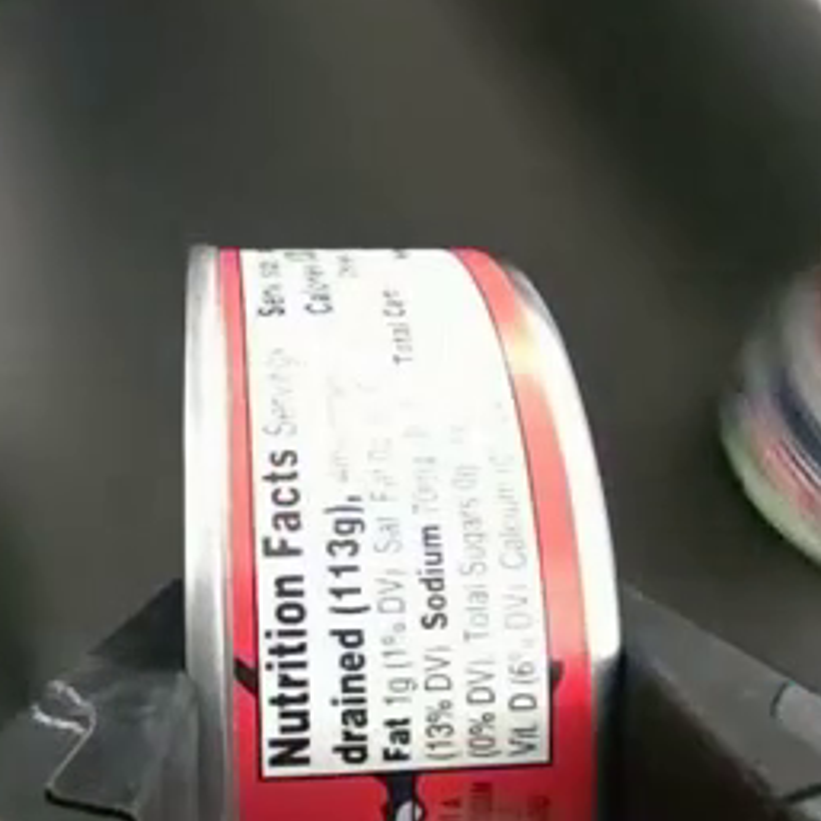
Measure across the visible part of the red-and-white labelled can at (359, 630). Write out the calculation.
Actual span ≈ 3.4 cm
Edge pixels: (190, 630), (618, 630)
Apparent span = 618 − 190 = 428 px
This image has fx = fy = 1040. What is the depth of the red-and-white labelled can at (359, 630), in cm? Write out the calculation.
Depth = focal length × actual span ÷ apparent span = 1040 × 3.4 ÷ 428 = 8.3 cm
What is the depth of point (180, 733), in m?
0.070
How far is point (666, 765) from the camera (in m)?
0.073
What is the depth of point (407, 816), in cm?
7.5
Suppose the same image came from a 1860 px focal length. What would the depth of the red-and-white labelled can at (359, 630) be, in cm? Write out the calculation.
Depth = focal length × actual span ÷ apparent span = 1860 × 3.4 ÷ 428 = 14.8 cm
